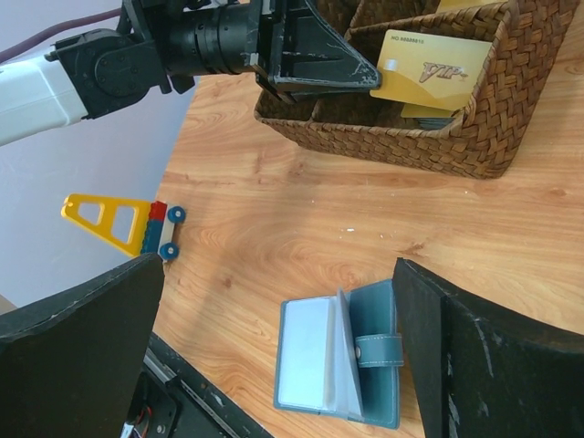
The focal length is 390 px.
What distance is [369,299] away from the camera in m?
0.32

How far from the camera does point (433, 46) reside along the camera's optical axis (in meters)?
0.29

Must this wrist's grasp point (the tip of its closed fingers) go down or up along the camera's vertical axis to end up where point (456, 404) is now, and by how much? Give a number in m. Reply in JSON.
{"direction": "down", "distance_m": 0.026}

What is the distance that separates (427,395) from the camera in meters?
0.11

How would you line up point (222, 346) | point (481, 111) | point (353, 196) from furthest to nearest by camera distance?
point (222, 346) > point (353, 196) > point (481, 111)

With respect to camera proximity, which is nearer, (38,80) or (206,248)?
(38,80)

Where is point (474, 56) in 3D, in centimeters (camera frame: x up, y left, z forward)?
(11.6, -12.9, 27.5)

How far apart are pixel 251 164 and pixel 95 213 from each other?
0.840ft

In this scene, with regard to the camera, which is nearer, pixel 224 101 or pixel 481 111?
pixel 481 111

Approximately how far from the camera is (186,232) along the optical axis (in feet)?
2.09

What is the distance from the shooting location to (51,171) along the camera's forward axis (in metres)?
0.71

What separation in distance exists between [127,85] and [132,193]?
0.52 metres

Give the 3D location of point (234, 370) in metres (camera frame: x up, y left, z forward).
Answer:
(-0.173, 0.066, 0.445)

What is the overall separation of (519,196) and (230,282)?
0.34 metres

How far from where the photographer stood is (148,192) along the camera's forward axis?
82.8 centimetres

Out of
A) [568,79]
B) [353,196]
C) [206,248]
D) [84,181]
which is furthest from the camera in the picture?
[84,181]

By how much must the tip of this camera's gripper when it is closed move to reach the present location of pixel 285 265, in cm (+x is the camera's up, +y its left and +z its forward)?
(-3.4, 0.2, 29.1)

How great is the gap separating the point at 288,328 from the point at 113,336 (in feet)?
0.97

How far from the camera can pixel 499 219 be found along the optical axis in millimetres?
288

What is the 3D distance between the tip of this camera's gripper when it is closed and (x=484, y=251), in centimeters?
20.3

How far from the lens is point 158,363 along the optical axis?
57.6 centimetres

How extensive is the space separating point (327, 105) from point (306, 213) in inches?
5.00

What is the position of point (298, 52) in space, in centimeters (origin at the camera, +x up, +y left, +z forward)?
(13.4, -0.5, 31.4)

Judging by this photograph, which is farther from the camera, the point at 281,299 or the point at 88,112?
the point at 281,299

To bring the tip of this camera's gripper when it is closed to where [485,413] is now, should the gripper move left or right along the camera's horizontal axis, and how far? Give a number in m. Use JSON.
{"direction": "right", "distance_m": 0.044}

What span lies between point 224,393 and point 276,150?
310 mm

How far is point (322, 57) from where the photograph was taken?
30.9cm
